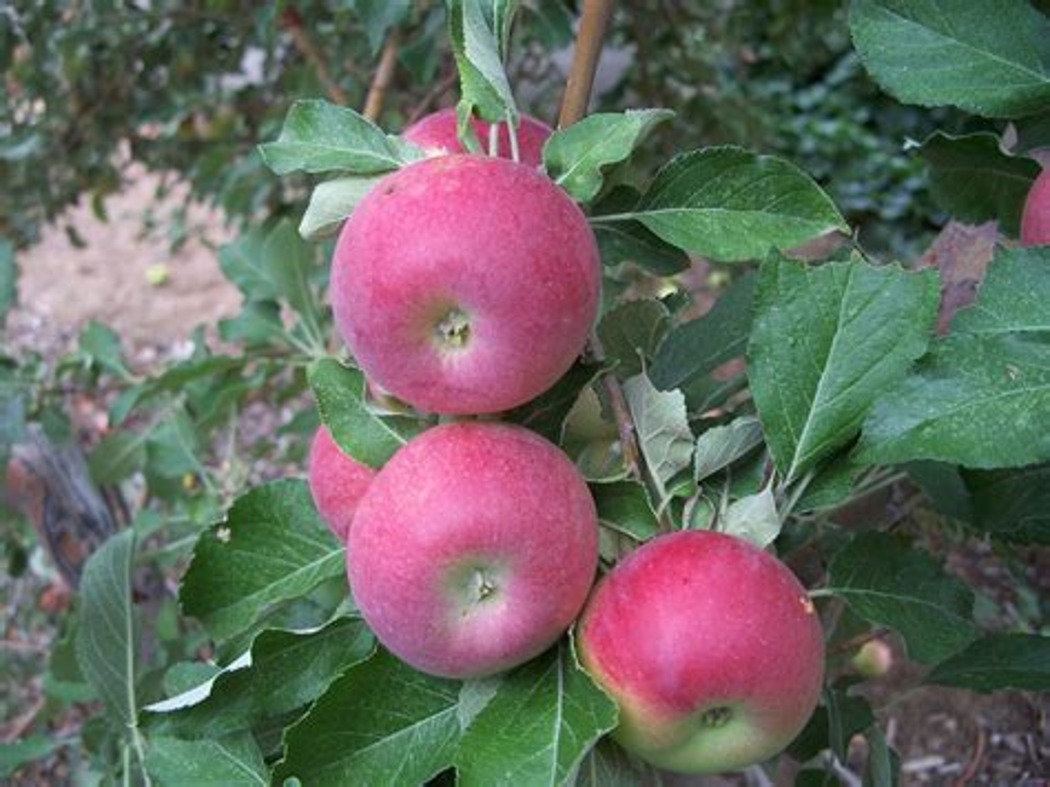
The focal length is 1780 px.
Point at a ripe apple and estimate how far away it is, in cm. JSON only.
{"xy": [466, 284], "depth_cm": 48.0}
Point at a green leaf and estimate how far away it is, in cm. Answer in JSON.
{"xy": [734, 205], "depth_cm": 52.4}
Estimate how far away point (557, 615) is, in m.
0.492
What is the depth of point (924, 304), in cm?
50.0
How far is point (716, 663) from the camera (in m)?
0.478
